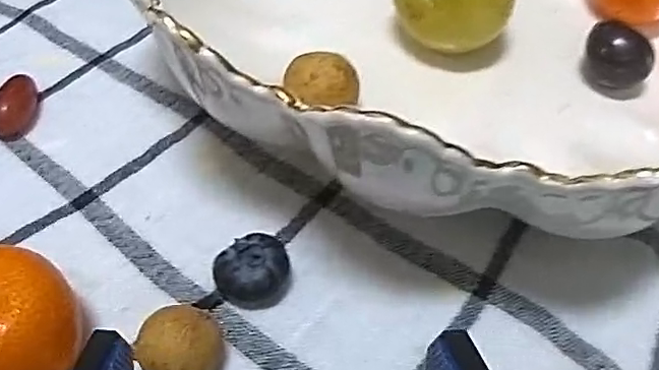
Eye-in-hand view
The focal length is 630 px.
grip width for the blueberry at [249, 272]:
0.9 inches
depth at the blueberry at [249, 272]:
6.8 inches
